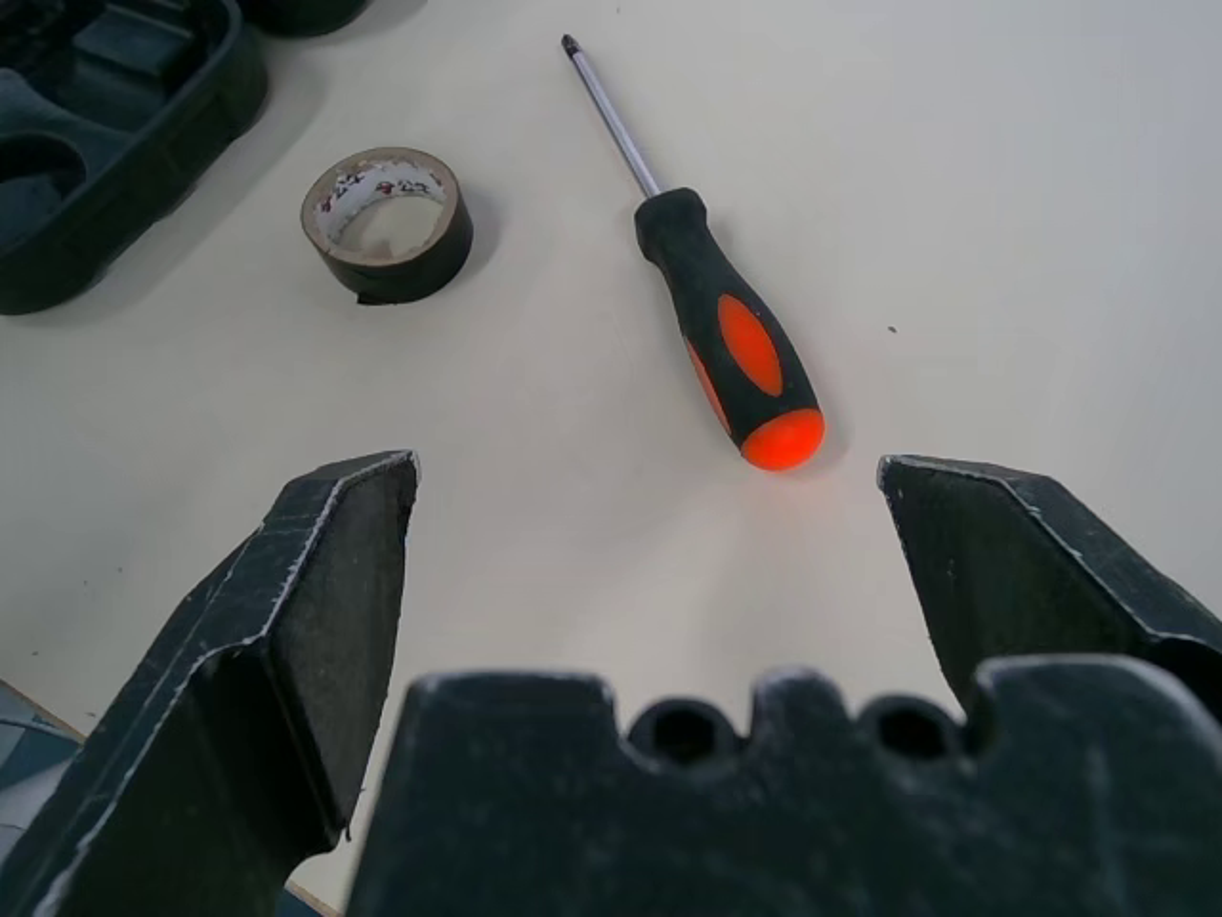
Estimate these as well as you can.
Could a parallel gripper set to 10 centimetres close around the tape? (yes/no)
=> yes
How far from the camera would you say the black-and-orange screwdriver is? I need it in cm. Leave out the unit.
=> 19.6
